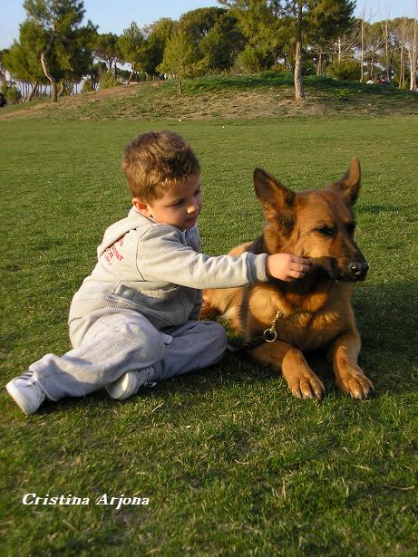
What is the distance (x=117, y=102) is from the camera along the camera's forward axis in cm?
4309

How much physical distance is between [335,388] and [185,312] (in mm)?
1220

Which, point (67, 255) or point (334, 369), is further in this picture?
point (67, 255)

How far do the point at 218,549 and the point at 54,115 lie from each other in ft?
143

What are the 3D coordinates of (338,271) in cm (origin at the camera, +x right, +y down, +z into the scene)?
(82, -5, 334)

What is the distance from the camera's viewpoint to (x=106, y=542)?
203cm

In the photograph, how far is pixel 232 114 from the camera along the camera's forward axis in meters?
36.6

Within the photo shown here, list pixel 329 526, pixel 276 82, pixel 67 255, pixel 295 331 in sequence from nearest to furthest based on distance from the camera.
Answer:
1. pixel 329 526
2. pixel 295 331
3. pixel 67 255
4. pixel 276 82

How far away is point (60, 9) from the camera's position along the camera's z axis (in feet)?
184

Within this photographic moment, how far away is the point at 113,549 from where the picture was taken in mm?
1979

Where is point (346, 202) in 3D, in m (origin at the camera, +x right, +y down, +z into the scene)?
(0.98, -0.54, 3.76)

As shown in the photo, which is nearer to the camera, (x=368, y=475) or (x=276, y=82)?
(x=368, y=475)

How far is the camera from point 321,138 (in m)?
23.2

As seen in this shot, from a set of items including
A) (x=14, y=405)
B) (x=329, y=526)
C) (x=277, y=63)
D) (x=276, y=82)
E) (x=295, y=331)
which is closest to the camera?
(x=329, y=526)

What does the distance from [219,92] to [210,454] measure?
4313 cm

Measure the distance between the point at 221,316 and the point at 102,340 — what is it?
6.39 feet

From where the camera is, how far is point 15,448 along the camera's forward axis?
8.65ft

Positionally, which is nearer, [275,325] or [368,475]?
[368,475]

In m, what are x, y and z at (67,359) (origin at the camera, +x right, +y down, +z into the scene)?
(-0.84, 0.48, 3.12)

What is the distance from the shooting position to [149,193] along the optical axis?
3.62 meters

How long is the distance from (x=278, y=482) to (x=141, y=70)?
66506 mm

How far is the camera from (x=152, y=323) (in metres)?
3.75

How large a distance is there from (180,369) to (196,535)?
1545mm
